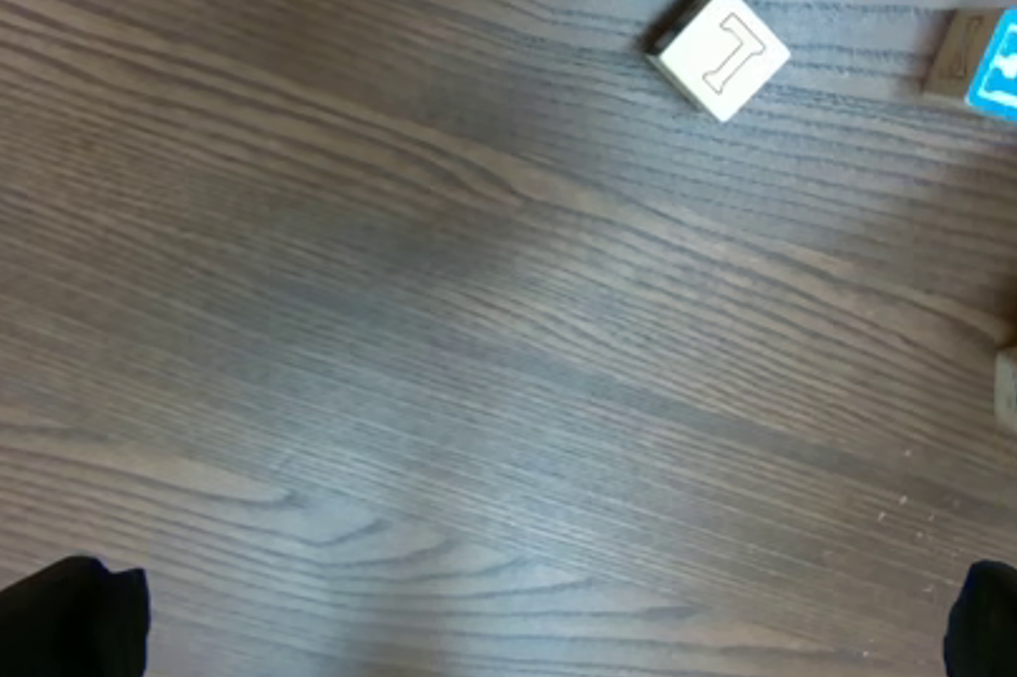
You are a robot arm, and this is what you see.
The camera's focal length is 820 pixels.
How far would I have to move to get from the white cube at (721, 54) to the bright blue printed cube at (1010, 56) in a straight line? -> 90mm
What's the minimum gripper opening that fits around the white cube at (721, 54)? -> 31mm
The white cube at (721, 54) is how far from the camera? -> 253mm
